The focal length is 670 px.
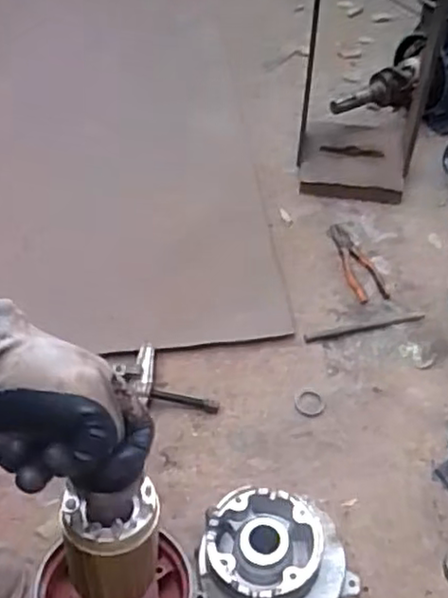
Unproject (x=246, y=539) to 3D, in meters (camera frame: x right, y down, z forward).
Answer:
(0.027, 0.284, 0.765)

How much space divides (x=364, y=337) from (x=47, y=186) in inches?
41.78

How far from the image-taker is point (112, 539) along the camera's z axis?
52.6 centimetres

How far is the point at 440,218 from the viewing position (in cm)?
130.3

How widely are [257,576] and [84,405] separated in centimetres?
42.3

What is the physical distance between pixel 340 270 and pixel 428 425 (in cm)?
34.4

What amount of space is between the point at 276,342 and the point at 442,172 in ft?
1.829

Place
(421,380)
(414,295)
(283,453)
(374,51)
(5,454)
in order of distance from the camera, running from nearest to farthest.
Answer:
1. (5,454)
2. (283,453)
3. (421,380)
4. (414,295)
5. (374,51)

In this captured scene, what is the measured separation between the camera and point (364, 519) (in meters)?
0.890

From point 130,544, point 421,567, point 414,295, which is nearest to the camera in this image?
point 130,544

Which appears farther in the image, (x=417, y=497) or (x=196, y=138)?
(x=196, y=138)

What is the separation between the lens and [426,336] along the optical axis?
1.113 meters

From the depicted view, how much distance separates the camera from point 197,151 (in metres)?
1.679

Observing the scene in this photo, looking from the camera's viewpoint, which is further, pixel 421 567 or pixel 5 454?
pixel 421 567

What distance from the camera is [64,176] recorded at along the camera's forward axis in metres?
1.806

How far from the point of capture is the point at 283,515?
2.636 ft

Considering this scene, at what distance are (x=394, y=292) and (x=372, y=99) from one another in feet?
1.565

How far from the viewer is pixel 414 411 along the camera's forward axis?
1015mm

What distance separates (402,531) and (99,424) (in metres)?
0.593

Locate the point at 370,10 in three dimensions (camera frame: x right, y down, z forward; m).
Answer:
(0.383, -0.742, 1.789)

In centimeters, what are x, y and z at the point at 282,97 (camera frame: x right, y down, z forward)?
(13.9, -46.8, 160.3)

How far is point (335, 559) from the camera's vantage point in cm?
79.0

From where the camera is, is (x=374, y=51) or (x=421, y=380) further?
(x=374, y=51)
